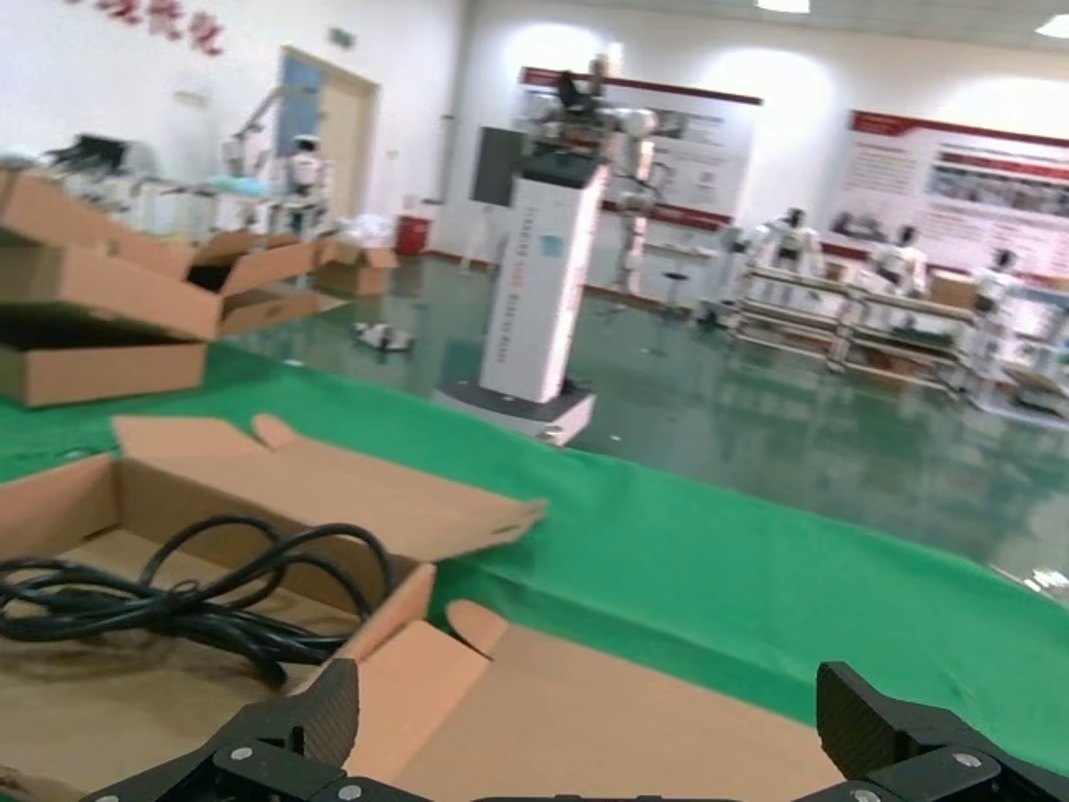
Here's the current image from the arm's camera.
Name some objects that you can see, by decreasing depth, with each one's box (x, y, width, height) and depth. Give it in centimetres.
red bin: [396, 216, 35, 40]; 708.2 cm
black stool: [663, 272, 27, 45]; 680.2 cm
red white wall poster: [516, 69, 246, 162]; 644.7 cm
white humanoid robot: [750, 209, 73, 97]; 625.3 cm
metal rack: [728, 269, 246, 124]; 611.7 cm
white humanoid robot: [867, 226, 62, 101]; 608.5 cm
red white wall poster: [827, 112, 242, 164]; 588.9 cm
open cardboard box: [316, 237, 82, 60]; 587.3 cm
metal rack: [969, 286, 100, 143]; 584.2 cm
white humanoid robot: [970, 249, 49, 125]; 572.2 cm
white humanoid robot: [279, 135, 53, 104]; 553.2 cm
white humanoid robot: [434, 58, 224, 386]; 253.1 cm
open cardboard box: [187, 231, 134, 105]; 75.0 cm
open cardboard box: [0, 246, 220, 162]; 65.1 cm
open cardboard box: [0, 170, 192, 111]; 56.1 cm
open cardboard box: [346, 602, 496, 200]; 34.3 cm
black coiled cable: [0, 515, 396, 172]; 32.0 cm
open cardboard box: [0, 416, 545, 376]; 30.1 cm

